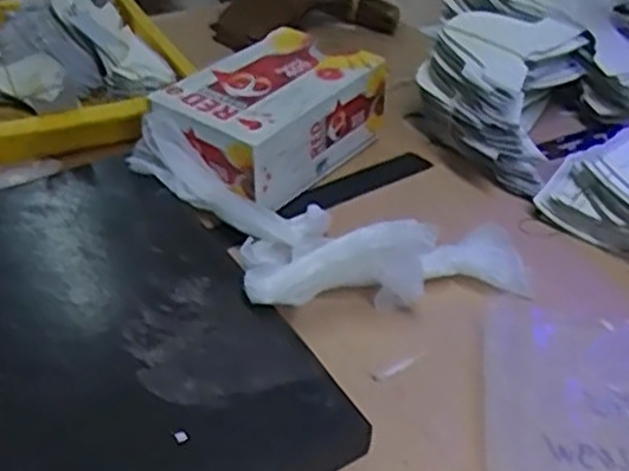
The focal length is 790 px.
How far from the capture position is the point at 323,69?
0.60 metres

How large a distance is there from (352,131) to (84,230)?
0.709 ft

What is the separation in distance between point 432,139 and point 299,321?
0.25 metres

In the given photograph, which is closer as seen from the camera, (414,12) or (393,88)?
(393,88)

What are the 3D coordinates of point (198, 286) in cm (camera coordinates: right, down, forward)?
(-7.1, 3.2, 48.9)

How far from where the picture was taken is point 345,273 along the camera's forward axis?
0.48 meters

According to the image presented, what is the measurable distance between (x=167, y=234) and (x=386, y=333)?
0.523ft

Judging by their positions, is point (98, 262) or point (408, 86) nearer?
point (98, 262)

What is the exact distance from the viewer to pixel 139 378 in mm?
424

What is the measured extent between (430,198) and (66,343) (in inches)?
11.23

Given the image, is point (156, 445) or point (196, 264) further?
point (196, 264)

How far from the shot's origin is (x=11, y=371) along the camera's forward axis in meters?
0.43

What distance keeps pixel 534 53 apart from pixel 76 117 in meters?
0.37

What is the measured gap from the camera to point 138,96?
1.977ft

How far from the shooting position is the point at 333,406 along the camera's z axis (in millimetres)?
421

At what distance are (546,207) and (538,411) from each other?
7.48 inches

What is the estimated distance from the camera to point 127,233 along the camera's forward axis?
20.63 inches

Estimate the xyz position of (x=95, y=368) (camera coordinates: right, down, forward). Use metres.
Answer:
(-0.118, 0.072, 0.430)

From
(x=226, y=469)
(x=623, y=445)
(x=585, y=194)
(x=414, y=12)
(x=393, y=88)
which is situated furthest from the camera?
(x=414, y=12)

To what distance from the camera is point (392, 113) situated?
68.6cm

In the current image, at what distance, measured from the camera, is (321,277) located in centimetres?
47.0

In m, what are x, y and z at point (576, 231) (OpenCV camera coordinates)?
(0.190, -0.003, 0.571)

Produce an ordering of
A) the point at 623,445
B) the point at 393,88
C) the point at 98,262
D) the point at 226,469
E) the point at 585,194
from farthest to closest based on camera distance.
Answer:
1. the point at 393,88
2. the point at 585,194
3. the point at 98,262
4. the point at 623,445
5. the point at 226,469
